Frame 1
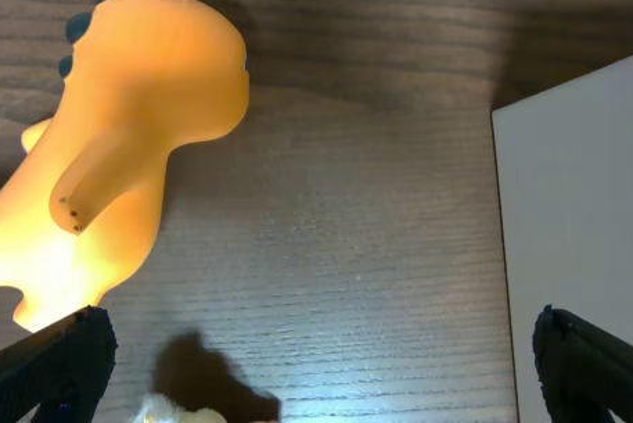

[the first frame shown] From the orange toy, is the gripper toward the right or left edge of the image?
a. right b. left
a
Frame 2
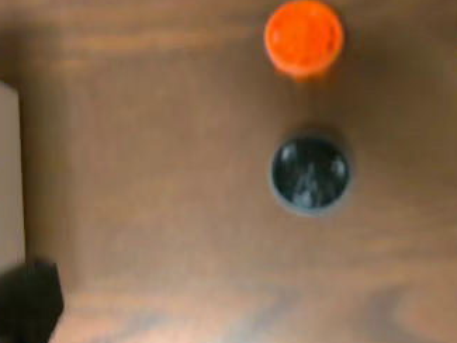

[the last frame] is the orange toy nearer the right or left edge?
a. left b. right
b
